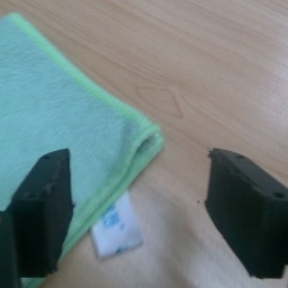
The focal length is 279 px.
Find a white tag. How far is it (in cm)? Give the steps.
Position in the image: (118, 227)
Opposite edges: (90, 234), (137, 217)
Size in the image = √((137 - 90)² + (234 - 217)²) = 50 px
Real size ≈ 2.2 cm
Depth = focal length × real size / size in the image = 279 × 2.2 / 50 = 12.3 cm
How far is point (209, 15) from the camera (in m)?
0.191
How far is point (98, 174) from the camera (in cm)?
13.6
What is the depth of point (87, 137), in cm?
14.4
